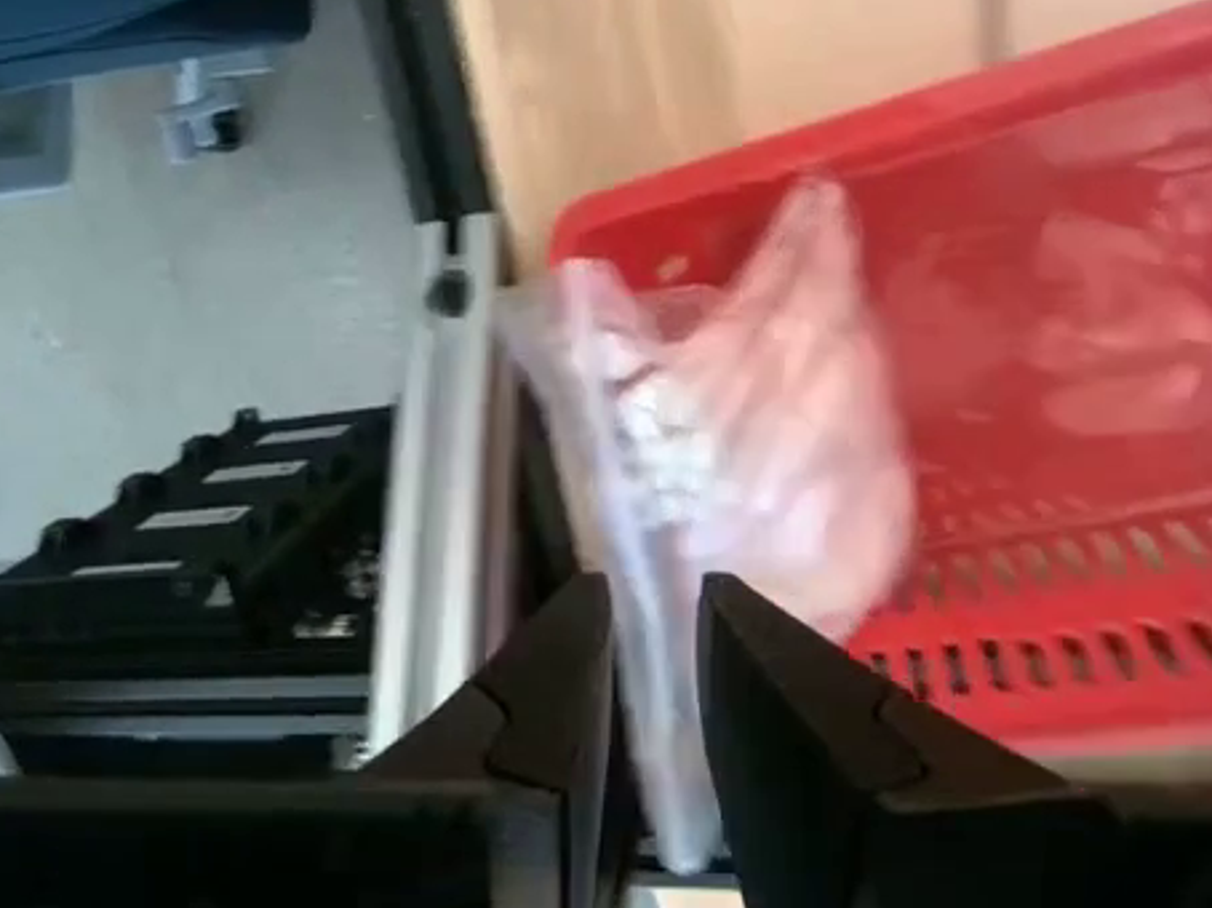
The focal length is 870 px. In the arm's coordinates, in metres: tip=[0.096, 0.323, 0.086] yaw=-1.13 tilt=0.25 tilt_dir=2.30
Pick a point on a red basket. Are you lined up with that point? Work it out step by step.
Red basket: at (1162, 594)
Going straight down, the gripper lands at: (665, 573)
Gap right in the image ≈ 0.088 m
Gap up in the image ≈ -0.031 m
Image right, in the arm's axes = (cos(yaw), sin(yaw)) = (cos(-1.13), sin(-1.13)) = (0.427, -0.904)
Image up, in the arm's axes = (-sin(yaw), cos(yaw)) = (0.904, 0.427)
Move = gap right * image right + gap up * image up = 0.088 * (0.427, -0.904) + (-0.031) * (0.904, 0.427) = (0.010, -0.093) m
Target = tip + move = (0.096, 0.323) + (0.010, -0.093) = (0.106, 0.230) m
Distance to move = sqrt(0.010^2 + (-0.093)^2) = 0.094 m
Lined up (within 0.02 m)? 0.094 >= 0.02, so no
